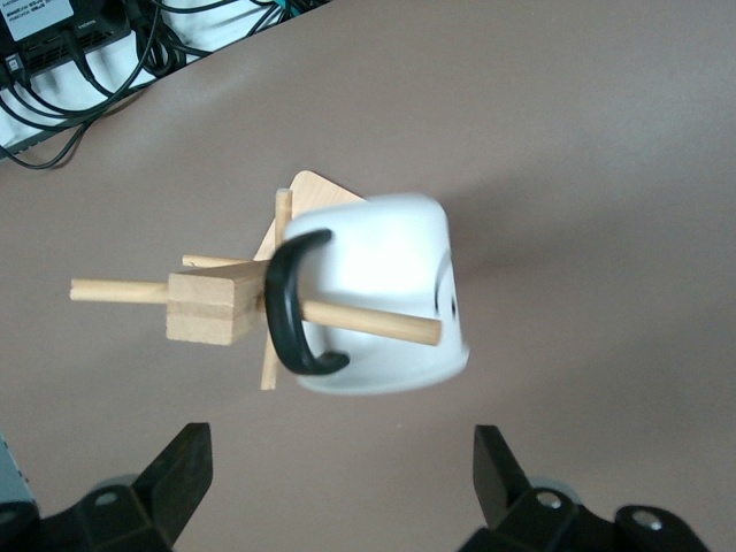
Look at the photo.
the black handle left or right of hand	left
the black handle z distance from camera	18 cm
